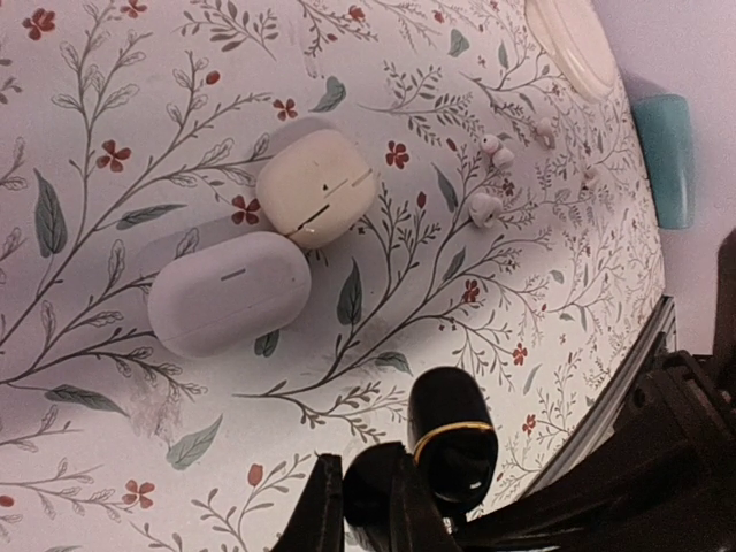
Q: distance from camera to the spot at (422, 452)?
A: ~0.087 metres
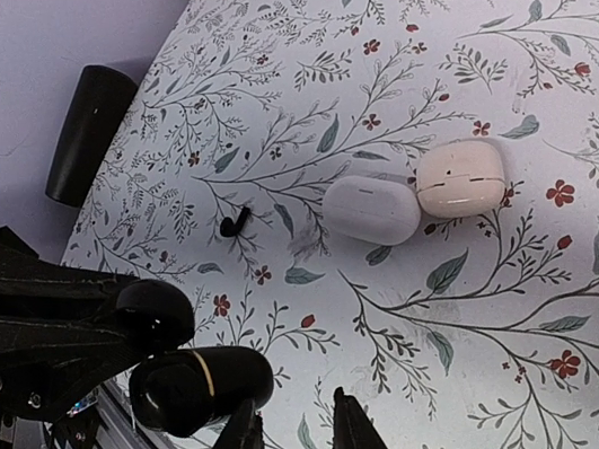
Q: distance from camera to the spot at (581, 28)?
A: ~0.200 metres
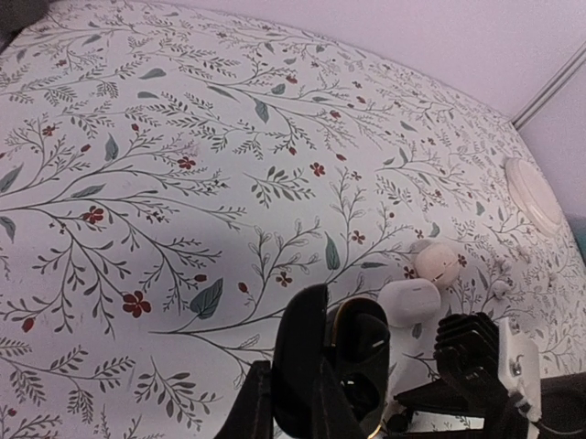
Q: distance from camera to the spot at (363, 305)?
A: ~0.108 metres
